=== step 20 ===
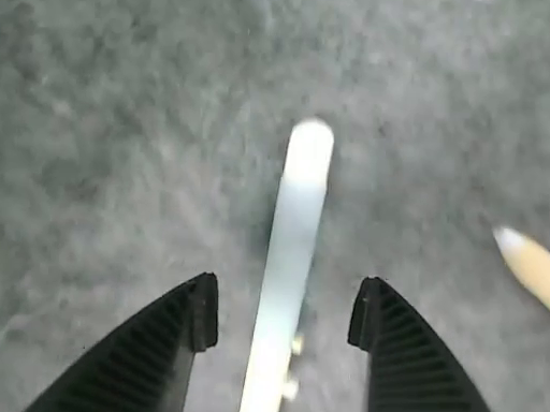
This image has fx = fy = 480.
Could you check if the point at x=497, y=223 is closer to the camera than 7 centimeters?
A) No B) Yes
A
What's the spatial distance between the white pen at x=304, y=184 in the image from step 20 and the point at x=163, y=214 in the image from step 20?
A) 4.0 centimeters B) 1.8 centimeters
A
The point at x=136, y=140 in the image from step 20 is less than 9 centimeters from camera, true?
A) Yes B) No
B
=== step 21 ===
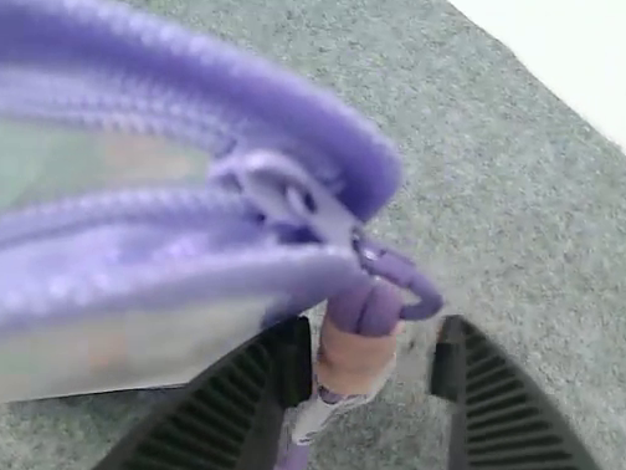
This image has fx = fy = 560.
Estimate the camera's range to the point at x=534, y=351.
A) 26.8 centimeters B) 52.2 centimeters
A
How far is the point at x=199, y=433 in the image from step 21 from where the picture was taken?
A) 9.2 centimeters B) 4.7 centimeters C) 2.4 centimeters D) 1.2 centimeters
A
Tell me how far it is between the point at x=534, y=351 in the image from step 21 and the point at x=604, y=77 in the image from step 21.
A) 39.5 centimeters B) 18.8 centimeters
B
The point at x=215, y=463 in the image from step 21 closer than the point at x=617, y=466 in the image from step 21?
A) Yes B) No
A
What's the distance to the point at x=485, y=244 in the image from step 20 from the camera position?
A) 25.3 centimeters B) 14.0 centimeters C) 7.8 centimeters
B
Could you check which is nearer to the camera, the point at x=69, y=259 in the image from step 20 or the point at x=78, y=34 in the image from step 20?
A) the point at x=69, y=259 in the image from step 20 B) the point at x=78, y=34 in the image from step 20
B
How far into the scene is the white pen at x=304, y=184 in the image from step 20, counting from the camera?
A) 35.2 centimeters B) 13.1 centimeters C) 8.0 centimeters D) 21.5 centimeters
B
